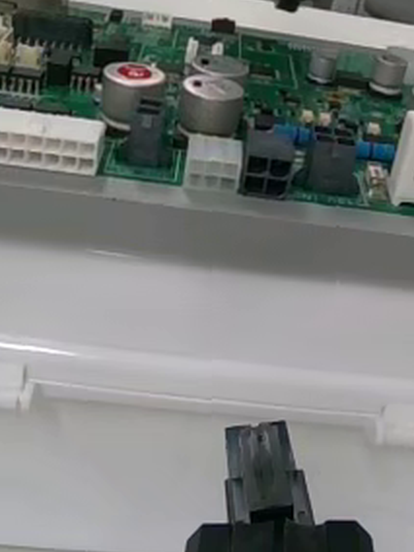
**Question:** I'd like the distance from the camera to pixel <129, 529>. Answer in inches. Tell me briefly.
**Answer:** In this image, the depth of pixel <129, 529> is roughly 10.8 in.

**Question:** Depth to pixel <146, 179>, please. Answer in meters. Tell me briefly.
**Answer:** Along the camera's viewing axis, pixel <146, 179> is 0.204 m out.

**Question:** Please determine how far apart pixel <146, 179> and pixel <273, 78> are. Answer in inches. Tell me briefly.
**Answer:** In the real scene, pixel <146, 179> and pixel <273, 78> are separated by 3.7 in, point to point.

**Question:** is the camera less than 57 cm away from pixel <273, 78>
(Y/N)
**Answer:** Y

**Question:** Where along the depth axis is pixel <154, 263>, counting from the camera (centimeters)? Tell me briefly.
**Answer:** From the viewpoint of this photo, pixel <154, 263> is 21.4 cm away.

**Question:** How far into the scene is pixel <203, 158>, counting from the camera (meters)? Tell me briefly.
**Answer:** The estimated depth of pixel <203, 158> from the camera is 0.197 m.

